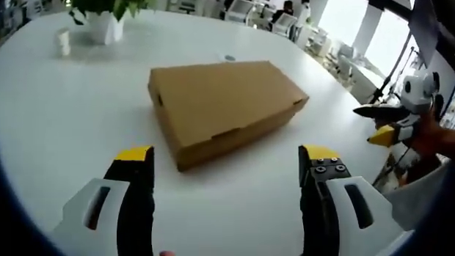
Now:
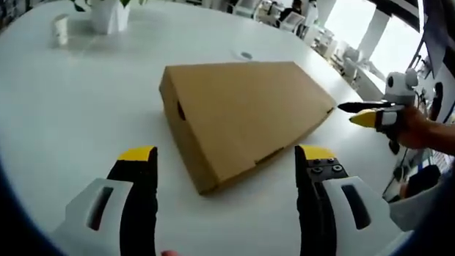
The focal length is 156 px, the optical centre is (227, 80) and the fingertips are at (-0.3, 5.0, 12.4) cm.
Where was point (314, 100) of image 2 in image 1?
[283, 93]
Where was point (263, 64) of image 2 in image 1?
[240, 63]
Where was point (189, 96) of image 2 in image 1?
[171, 94]
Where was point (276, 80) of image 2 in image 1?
[250, 77]
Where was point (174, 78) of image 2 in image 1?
[158, 79]
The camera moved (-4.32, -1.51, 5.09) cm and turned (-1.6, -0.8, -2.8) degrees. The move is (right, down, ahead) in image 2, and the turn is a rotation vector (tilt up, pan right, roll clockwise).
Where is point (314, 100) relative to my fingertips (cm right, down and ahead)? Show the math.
Match in image 1: (283, 93)
Lens distortion: too large to triangulate
Depth by eye ≈ 24.2 cm
Right of the camera ≈ 15.3 cm
Down from the camera ≈ 3.7 cm
Offset = (right, down, depth) - fingertips = (15.3, 3.7, 24.2) - (-0.3, 5.0, 12.4) = (15.6, -1.3, 11.8) cm
Between the fingers? no
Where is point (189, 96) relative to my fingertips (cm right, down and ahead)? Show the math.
Match in image 1: (171, 94)
Lens distortion: too large to triangulate
Depth by eye ≈ 16.8 cm
Right of the camera = (x - centre x) * depth / focal length = (189 - 227) * 16.8 / 156 = -4.1 cm
Down from the camera = (y - centre y) * depth / focal length = (96 - 80) * 16.8 / 156 = 1.7 cm
Offset = (right, down, depth) - fingertips = (-4.1, 1.7, 16.8) - (-0.3, 5.0, 12.4) = (-3.8, -3.3, 4.4) cm
Between the fingers? no
